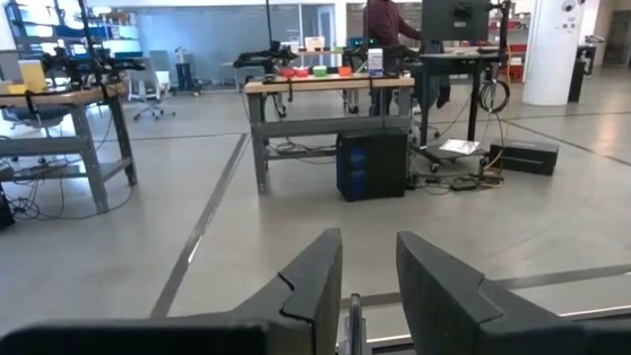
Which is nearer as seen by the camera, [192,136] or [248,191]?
[248,191]

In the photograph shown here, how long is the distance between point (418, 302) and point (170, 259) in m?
2.176

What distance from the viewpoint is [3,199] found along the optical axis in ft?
8.312

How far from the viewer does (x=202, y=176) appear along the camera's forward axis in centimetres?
320.1

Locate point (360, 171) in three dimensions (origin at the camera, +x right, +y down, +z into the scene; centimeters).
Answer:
(32.3, -4.4, 262.3)

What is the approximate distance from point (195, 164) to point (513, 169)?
283.5 cm

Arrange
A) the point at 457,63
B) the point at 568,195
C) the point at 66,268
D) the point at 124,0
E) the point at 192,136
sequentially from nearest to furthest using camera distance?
1. the point at 66,268
2. the point at 568,195
3. the point at 457,63
4. the point at 192,136
5. the point at 124,0

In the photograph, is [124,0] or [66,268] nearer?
[66,268]

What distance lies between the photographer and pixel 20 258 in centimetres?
215.8

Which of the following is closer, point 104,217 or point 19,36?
point 104,217

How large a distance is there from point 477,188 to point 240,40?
404.1 centimetres

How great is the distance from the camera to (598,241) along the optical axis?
1.883m

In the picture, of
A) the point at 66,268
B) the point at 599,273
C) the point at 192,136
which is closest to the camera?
the point at 599,273

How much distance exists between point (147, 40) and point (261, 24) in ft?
5.399

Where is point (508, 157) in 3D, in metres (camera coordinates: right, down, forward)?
(1.601, -0.165, 2.949)

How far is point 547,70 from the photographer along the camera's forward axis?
465.6cm

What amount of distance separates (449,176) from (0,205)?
3.156 metres

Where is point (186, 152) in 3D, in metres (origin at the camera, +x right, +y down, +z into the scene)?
(-1.338, -0.263, 3.875)

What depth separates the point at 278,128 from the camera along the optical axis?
2.643m

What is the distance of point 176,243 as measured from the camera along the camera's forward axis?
2.207 meters

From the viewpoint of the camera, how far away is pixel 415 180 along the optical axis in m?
2.765

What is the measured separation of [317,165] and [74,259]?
74.64 inches

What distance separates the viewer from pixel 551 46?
4.563m
